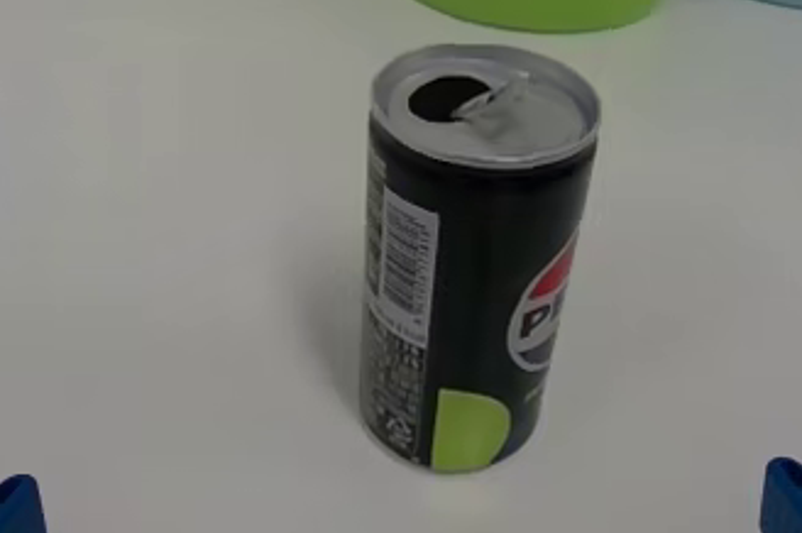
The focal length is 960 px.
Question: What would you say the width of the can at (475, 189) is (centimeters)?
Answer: Close to 4.8cm.

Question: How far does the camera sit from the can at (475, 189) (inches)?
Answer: Close to 8.0in.

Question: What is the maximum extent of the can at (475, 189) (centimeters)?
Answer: Around 11.1cm, longest side.

